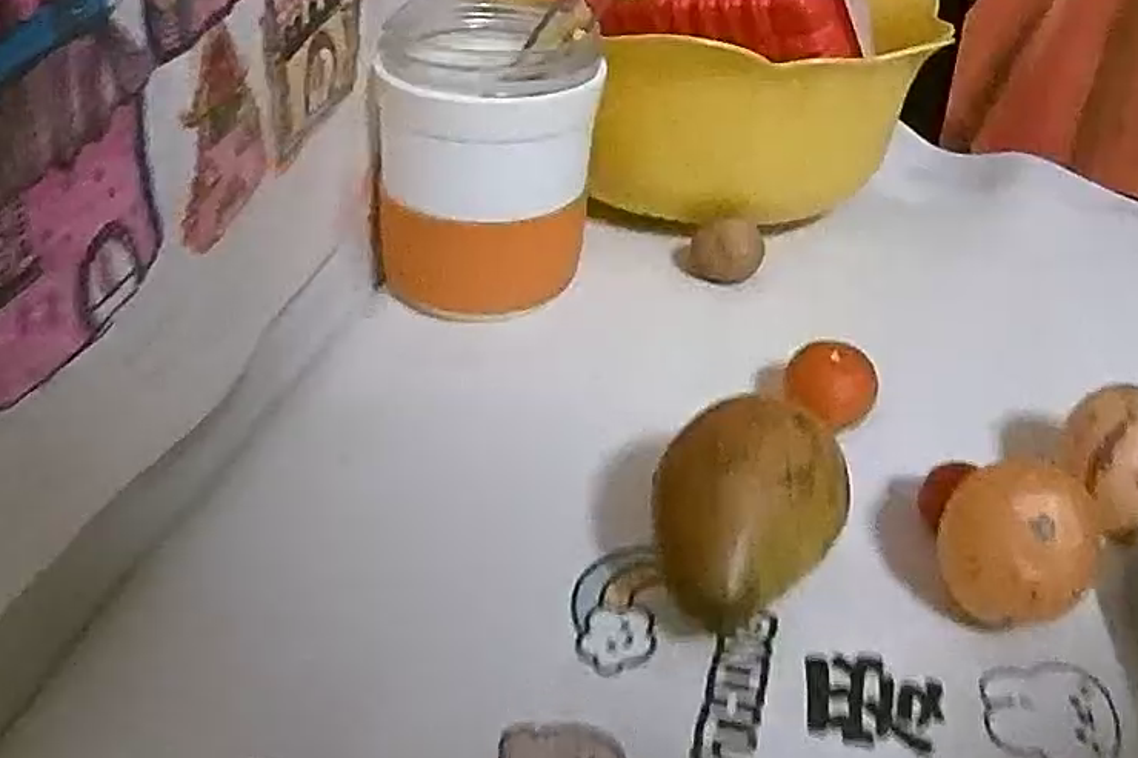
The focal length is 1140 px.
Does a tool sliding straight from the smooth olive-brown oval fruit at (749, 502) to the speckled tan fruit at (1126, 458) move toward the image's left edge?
No.
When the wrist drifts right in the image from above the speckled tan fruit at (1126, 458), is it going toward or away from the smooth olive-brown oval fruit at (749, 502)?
Away from.
